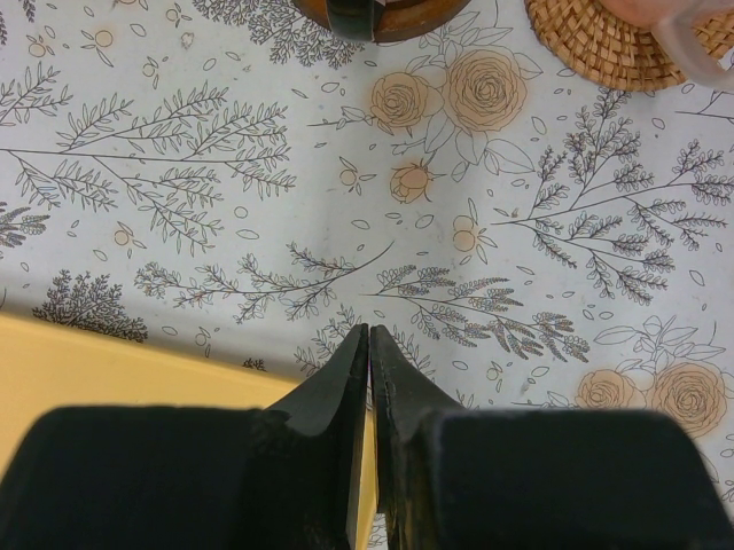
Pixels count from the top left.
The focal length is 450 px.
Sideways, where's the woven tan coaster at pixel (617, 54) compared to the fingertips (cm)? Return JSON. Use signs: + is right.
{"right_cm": 11.4}
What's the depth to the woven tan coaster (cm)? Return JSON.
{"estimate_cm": 20.5}
